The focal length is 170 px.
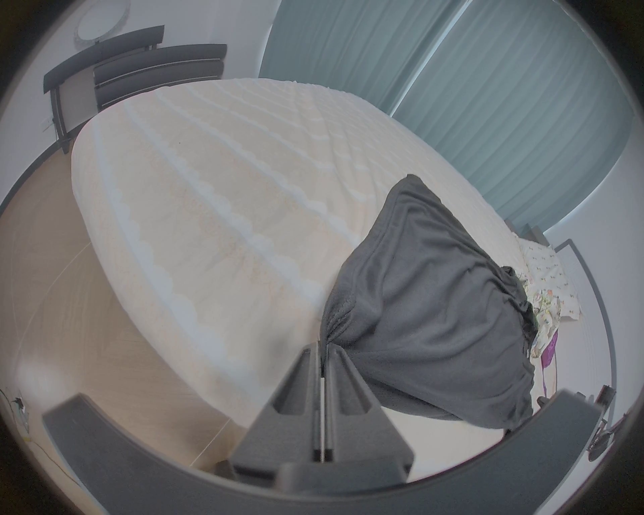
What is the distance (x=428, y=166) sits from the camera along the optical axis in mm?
526

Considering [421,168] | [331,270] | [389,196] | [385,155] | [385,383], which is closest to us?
[385,383]

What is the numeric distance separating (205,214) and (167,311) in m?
0.084

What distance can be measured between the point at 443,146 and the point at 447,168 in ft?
2.157

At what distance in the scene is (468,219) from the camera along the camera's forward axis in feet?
1.392

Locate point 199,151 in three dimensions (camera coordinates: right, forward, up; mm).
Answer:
(-147, 164, 128)

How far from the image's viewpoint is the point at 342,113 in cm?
46.9

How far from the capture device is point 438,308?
16.1 cm

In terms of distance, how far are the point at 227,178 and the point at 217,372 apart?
174 millimetres

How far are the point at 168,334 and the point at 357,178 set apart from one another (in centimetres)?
28.5

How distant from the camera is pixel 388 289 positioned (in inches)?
5.76

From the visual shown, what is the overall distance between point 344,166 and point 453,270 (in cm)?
22.6

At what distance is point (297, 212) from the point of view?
172 mm

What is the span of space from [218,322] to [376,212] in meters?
0.214

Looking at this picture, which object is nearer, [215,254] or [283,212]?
[215,254]

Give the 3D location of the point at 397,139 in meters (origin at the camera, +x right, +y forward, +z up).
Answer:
(0.287, 0.547, 0.443)

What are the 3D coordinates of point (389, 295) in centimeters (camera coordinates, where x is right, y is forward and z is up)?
(6.0, 14.4, -3.4)

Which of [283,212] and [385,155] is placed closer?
[283,212]

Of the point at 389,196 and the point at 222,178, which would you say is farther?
the point at 389,196

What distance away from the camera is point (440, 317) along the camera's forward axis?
0.511 feet

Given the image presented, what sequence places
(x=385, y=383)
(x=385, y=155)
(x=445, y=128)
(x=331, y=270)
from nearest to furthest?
(x=385, y=383), (x=331, y=270), (x=385, y=155), (x=445, y=128)

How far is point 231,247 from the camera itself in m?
0.128

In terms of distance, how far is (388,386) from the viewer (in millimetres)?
110
